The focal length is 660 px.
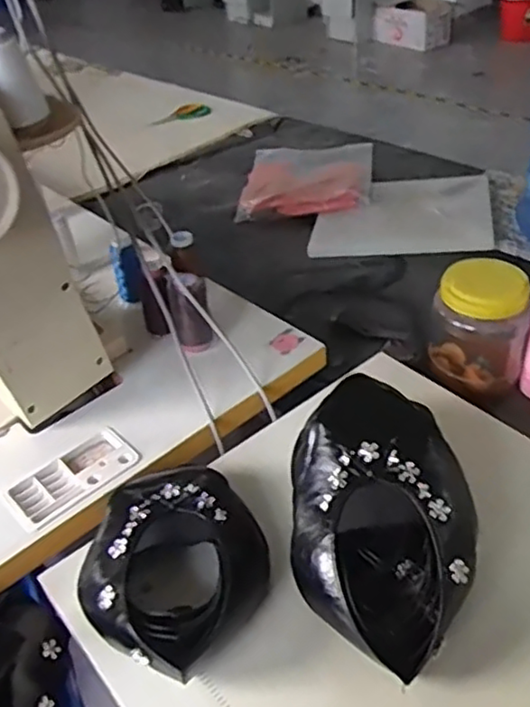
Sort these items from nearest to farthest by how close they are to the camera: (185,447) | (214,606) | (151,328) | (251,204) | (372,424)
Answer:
(214,606) < (372,424) < (185,447) < (151,328) < (251,204)

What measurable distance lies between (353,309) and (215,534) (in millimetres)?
527

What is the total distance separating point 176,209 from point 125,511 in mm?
858

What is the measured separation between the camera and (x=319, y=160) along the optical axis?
1567mm

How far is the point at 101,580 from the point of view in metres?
0.632

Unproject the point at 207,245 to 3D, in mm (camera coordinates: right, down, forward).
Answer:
(-106, -200, 1221)

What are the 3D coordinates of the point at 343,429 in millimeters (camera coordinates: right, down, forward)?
(79, 76, 669)

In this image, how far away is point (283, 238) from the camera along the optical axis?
1.286 meters

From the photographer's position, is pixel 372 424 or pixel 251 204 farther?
pixel 251 204

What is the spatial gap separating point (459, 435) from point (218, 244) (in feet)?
2.034

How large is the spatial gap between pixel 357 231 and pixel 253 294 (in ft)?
0.996

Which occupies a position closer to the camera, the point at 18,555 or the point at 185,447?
the point at 18,555

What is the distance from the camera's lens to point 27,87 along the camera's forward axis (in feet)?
2.418

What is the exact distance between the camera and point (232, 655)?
625 millimetres

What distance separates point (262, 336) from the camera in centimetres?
96.0

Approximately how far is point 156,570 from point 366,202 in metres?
0.915

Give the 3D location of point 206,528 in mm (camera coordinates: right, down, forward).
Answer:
(-60, 178, 679)

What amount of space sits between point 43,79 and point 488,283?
609 mm

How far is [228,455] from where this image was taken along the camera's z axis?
2.693 ft

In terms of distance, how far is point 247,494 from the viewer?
30.43 inches

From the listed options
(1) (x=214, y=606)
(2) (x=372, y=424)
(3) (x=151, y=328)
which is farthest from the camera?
(3) (x=151, y=328)

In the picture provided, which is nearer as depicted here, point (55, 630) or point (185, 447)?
point (55, 630)

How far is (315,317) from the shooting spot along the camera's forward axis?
1070 millimetres
